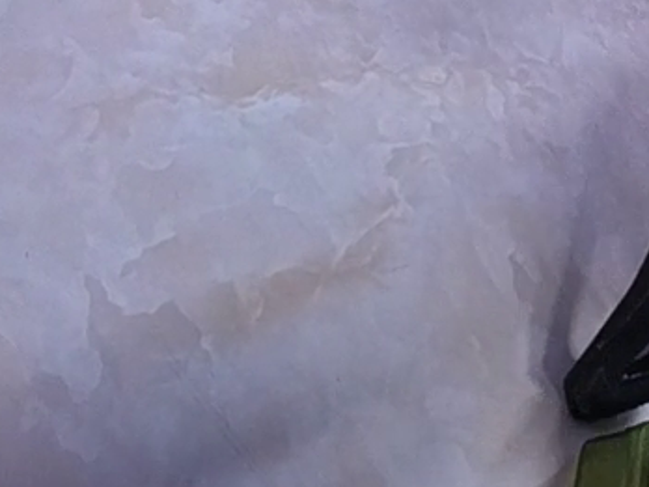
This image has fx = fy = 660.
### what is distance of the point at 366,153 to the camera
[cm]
16.5 cm

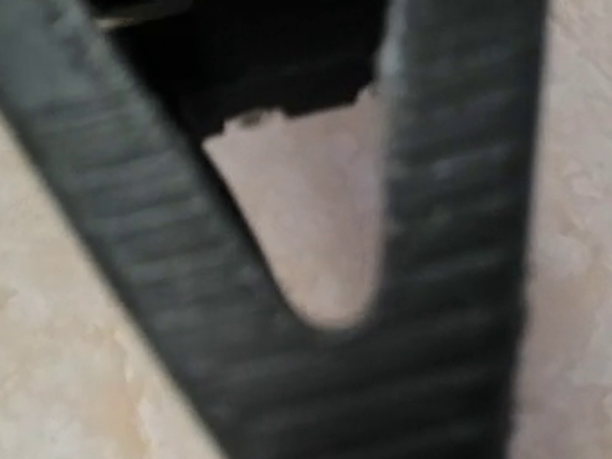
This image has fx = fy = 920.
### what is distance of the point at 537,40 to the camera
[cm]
6.0 cm

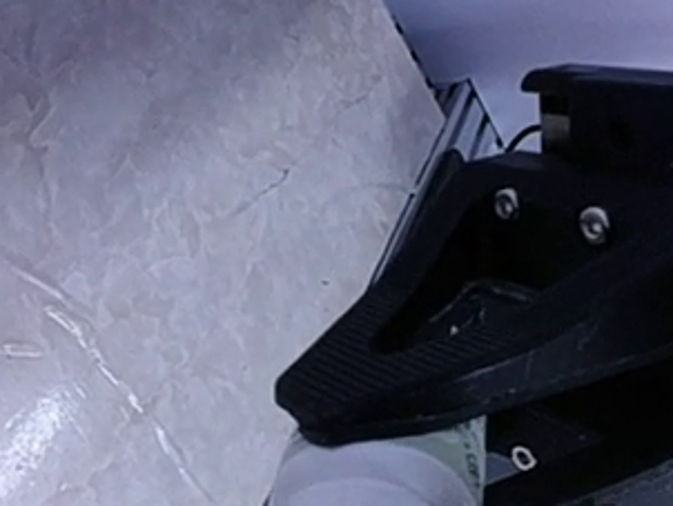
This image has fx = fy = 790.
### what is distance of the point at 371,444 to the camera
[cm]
10.4 cm

